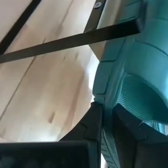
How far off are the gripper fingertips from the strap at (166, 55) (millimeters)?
roughly 56 mm
